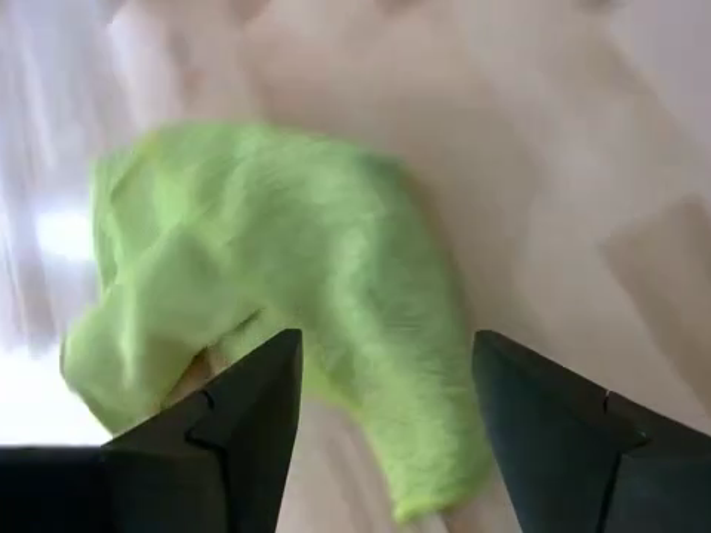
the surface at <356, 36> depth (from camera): 20.4cm
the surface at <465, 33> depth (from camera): 17.7cm
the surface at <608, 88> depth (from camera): 14.9cm
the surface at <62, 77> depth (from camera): 34.1cm
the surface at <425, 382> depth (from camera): 16.8cm
